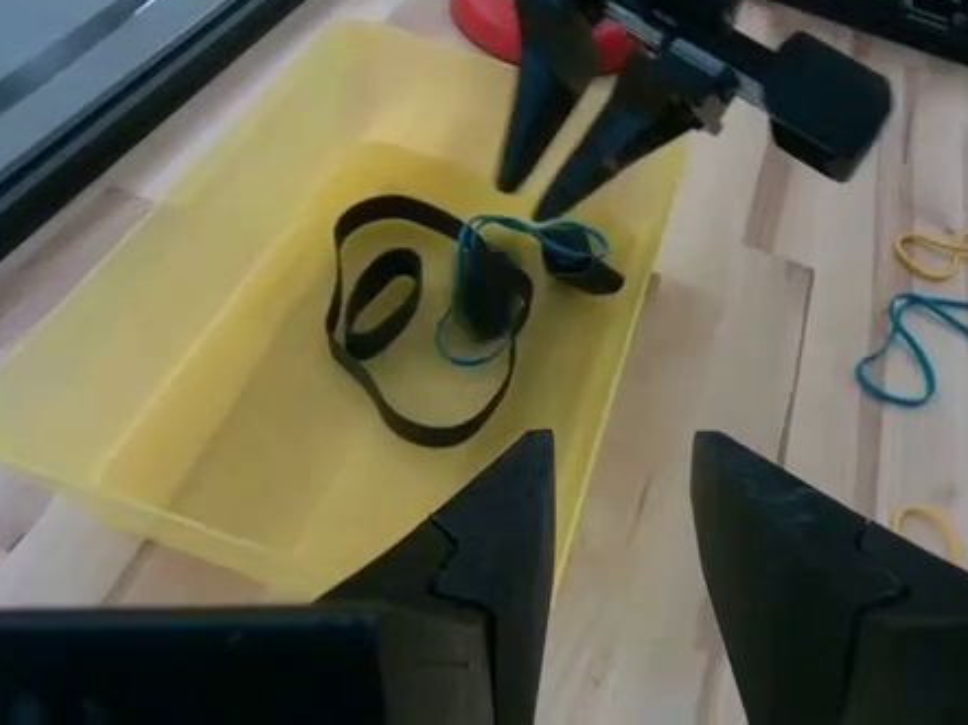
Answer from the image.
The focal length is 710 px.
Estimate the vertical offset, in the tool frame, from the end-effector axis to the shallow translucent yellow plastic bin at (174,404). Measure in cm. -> 6.8 centimetres down
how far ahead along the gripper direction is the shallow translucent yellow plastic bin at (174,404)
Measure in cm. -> 16.4 centimetres
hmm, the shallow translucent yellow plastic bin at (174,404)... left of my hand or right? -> left
